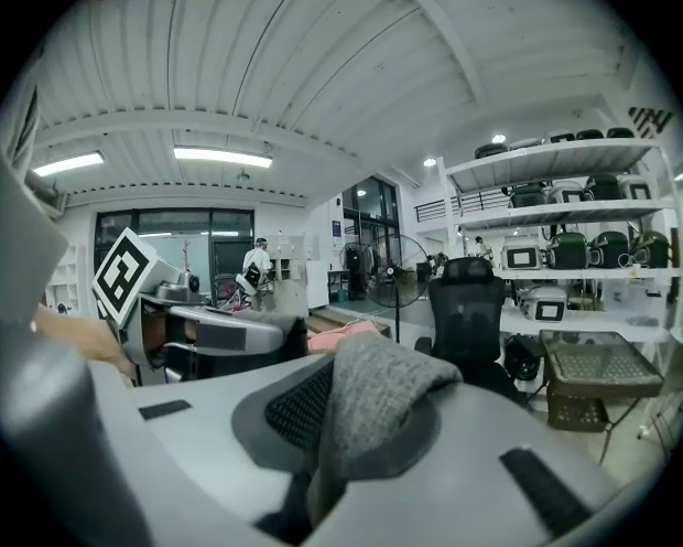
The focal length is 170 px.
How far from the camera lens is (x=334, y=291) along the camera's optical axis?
4.309 meters

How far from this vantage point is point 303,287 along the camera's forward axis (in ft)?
11.597

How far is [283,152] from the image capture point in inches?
84.26

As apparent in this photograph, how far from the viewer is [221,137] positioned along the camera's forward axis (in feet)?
4.955

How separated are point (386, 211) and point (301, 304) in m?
5.123

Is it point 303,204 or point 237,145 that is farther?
point 303,204

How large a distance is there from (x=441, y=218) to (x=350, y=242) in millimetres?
4726

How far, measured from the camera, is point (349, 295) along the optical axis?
447.4 centimetres

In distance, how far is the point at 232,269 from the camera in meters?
3.332

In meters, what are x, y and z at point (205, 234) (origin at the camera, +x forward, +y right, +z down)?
(2.937, -2.916, -0.837)

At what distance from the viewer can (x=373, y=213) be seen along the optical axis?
6.042 meters

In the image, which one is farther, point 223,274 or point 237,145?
point 223,274

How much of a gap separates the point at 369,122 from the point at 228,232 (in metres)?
3.435

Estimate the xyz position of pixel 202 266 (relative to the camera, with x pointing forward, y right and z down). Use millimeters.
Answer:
(2893, -2922, -148)

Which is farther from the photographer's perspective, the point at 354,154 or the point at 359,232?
the point at 359,232

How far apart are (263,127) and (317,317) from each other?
3.344m

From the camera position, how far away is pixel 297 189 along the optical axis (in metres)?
3.448

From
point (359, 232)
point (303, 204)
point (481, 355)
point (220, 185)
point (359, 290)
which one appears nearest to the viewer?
point (481, 355)

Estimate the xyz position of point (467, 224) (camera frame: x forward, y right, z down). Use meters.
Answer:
(1.227, 1.107, -0.430)

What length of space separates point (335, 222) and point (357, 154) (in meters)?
2.337

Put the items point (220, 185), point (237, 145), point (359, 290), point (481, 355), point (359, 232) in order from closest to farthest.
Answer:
point (481, 355) → point (237, 145) → point (220, 185) → point (359, 290) → point (359, 232)

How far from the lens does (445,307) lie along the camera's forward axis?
1.009 meters

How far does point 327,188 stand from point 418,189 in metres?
6.089
